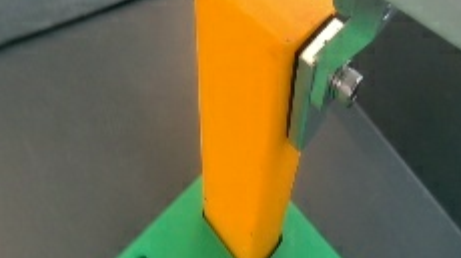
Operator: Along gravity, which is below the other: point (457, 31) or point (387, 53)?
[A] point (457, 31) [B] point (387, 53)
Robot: B
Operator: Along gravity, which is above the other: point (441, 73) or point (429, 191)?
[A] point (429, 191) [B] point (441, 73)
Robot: B
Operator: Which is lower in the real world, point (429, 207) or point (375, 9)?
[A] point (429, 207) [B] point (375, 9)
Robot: A
